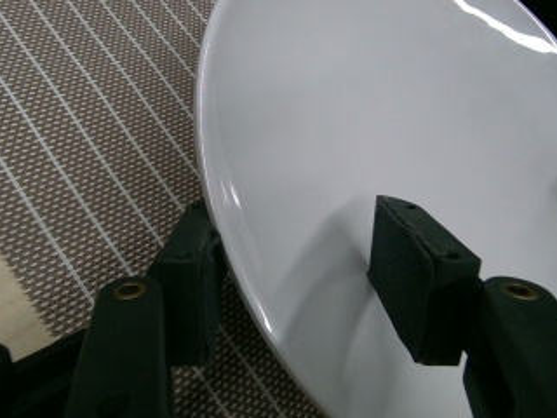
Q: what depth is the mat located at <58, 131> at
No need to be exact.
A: roughly 12 cm
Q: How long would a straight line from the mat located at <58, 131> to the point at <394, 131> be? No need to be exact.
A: roughly 11 cm
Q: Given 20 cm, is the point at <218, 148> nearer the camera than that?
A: yes
